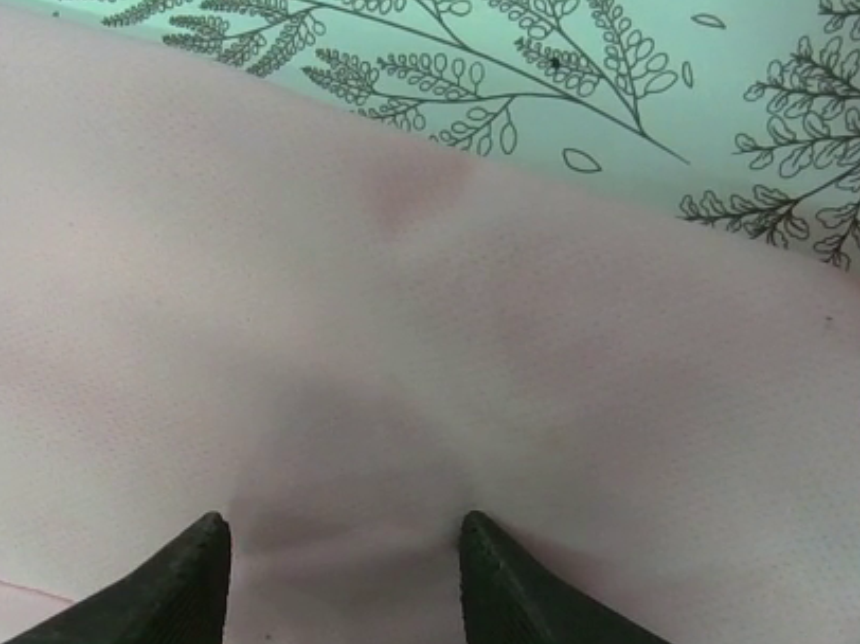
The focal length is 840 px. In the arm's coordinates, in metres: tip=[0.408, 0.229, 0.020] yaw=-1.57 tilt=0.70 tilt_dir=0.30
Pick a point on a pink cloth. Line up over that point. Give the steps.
Pink cloth: pixel (37, 291)
Going straight down, the gripper lands at: (348, 525)
Error right in the picture ≈ -0.062 m
Error up in the picture ≈ 0.043 m
Picture right, in the arm's axes = (cos(yaw), sin(yaw)) = (cos(-1.57), sin(-1.57)) = (0.001, -1.000)
Picture up, in the arm's axes = (-sin(yaw), cos(yaw)) = (1.000, 0.001)
Move = error right · picture right + error up · picture up = -0.062 · (0.001, -1.000) + 0.043 · (1.000, 0.001) = (0.043, 0.062) m
Goal = tip + move = (0.408, 0.229) + (0.043, 0.062) = (0.451, 0.291) m
Distance to move = √(0.043² + 0.062²) = 0.075 m
Lined up before moving (within 0.02 m)? 0.075 ≥ 0.02, so no
